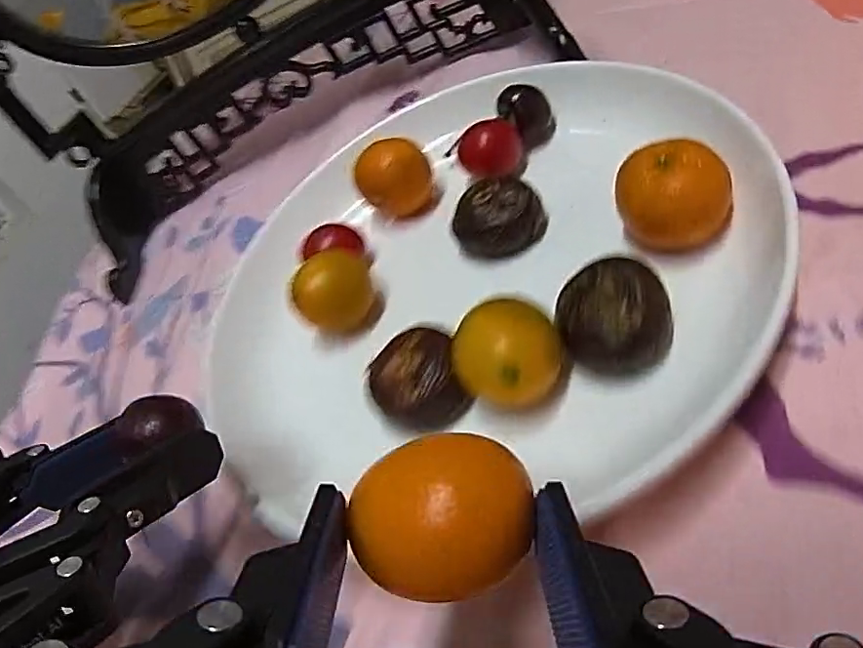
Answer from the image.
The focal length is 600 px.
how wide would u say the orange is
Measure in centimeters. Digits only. 3.7
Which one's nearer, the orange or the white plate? orange
